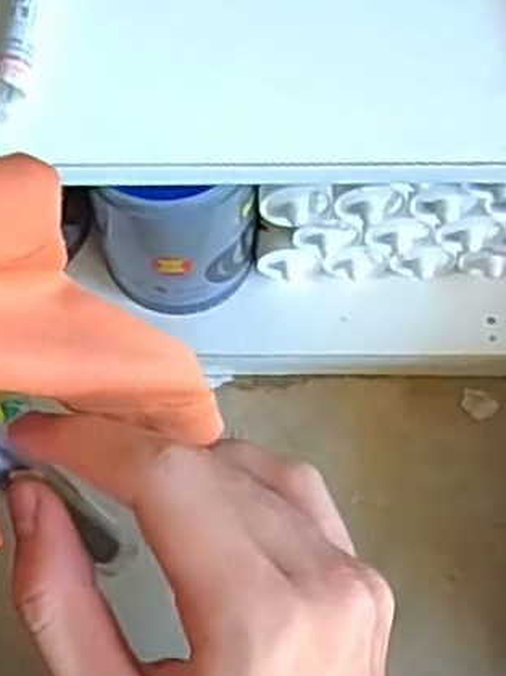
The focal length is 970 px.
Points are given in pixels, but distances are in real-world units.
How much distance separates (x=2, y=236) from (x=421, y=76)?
1.367 ft

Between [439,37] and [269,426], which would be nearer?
[439,37]

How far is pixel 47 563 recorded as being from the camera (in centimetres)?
22.7

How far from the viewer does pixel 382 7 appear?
22.28 inches

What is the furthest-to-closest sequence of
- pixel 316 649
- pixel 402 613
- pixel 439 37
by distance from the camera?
1. pixel 402 613
2. pixel 439 37
3. pixel 316 649

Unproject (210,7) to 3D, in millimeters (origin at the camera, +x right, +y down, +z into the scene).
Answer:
(-25, -190, 578)

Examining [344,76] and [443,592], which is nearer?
[344,76]

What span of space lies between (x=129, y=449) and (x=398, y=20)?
41.6 centimetres

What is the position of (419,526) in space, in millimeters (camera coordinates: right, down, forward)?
(129, 146, 743)

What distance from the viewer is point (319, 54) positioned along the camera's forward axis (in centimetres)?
58.0

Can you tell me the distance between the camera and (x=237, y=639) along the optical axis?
7.88 inches

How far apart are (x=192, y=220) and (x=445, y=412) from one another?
0.270 m

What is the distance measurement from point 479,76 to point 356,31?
7.5 centimetres

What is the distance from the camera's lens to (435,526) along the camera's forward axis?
745 millimetres

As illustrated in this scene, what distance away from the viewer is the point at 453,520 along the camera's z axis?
29.50 inches

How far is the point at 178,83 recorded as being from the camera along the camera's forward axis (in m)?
0.590

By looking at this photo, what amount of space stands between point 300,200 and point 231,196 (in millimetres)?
45

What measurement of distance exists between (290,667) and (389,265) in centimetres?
55.7

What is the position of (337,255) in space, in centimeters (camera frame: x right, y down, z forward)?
(6.2, -5.9, 72.3)

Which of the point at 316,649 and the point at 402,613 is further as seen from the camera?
the point at 402,613

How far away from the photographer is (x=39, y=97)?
576 mm

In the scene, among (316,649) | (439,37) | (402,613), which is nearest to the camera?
(316,649)

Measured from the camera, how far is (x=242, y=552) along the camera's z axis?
0.208m
